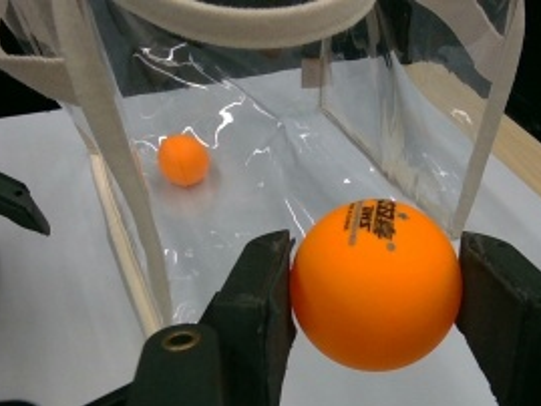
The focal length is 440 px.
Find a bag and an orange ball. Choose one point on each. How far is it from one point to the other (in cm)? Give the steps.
Bag: at (338, 95), depth ≈ 45.2 cm
Orange ball: at (377, 272), depth ≈ 7.5 cm
Difference across the image ≈ 15.6 cm
Depth difference = 45.2 - 7.5 = 37.7 cm
Straight-line distance = sqrt(difference across the image^2 + depth difference^2) = sqrt(15.6^2 + 37.7^2) = 40.8 cm
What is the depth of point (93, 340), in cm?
26.5
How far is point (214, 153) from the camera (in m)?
0.38
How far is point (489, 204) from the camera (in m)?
0.39
